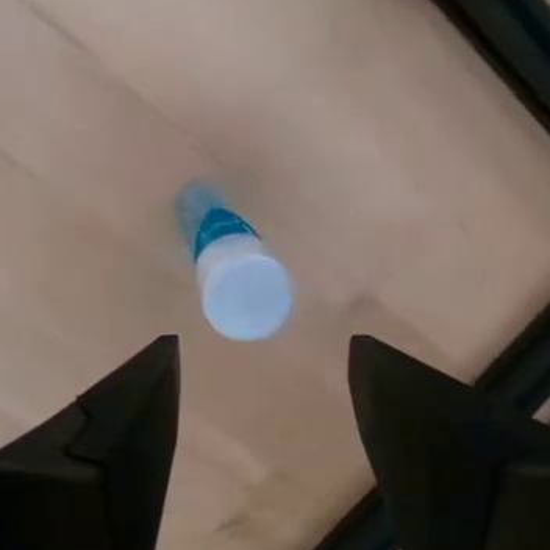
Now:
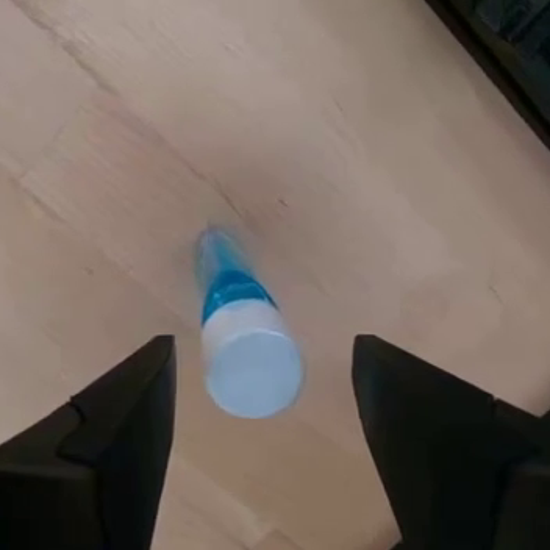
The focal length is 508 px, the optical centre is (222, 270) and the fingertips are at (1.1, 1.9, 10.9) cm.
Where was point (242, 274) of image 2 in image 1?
[227, 212]
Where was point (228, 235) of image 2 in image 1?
[210, 187]
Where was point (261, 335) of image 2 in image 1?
[251, 261]
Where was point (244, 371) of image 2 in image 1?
[238, 295]
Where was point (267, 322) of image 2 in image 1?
[255, 250]
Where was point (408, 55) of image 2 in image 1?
[370, 0]
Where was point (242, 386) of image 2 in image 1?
[237, 309]
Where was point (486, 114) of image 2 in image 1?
[447, 55]
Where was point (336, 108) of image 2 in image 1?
[303, 57]
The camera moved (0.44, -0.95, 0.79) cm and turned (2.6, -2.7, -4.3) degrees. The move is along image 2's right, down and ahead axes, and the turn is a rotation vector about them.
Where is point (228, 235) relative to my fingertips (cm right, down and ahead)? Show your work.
In image 1: (210, 187)
Lens distortion: small
Corrected for the turn = (210, 187) rotated by (-2.6, 2.7, 4.3) degrees = (239, 211)
Parallax in y = 211 - 235 = -24 px
Pixels from centre = 211 - 270 = -59 px
Depth = (focal length * move down - pixels from centre * move ahead) / parallax = (508 * (-0.95) - (-59) * 0.79) / (-24) = (-482.6 - (-46.61)) / (-24) = -435.99 / (-24) = 18.2 cm
Right of the camera = (x - centre x) * depth / focal length = (228 - 222) * 18.2 / 508 = 0.2 cm
Down from the camera = (y - centre y) * depth / focal length = (235 - 270) * 18.2 / 508 = -1.3 cm
Offset = (right, down, depth) - fingertips = (0.2, -1.3, 18.2) - (1.1, 1.9, 10.9) = (-0.9, -3.2, 7.3) cm
Would closing now pinch that exact spot? no
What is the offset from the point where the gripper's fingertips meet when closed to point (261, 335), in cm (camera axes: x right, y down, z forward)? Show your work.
In image 1: (251, 261)
Lens distortion: small
Corrected for the turn = (251, 261) rotated by (-2.6, 2.7, 4.3) degrees = (275, 287)
Parallax in y = 287 - 335 = -48 px
Pixels from centre = 287 - 270 = 17 px
Depth = (focal length * move down - pixels from centre * move ahead) / parallax = (508 * (-0.95) - 17 * 0.79) / (-48) = (-482.6 - 13.43) / (-48) = -496.03 / (-48) = 10.3 cm
Right of the camera = (x - centre x) * depth / focal length = (261 - 222) * 10.3 / 508 = 0.8 cm
Down from the camera = (y - centre y) * depth / focal length = (335 - 270) * 10.3 / 508 = 1.3 cm
Offset = (right, down, depth) - fingertips = (0.8, 1.3, 10.3) - (1.1, 1.9, 10.9) = (-0.3, -0.6, -0.6) cm
Would closing now pinch that exact spot? yes
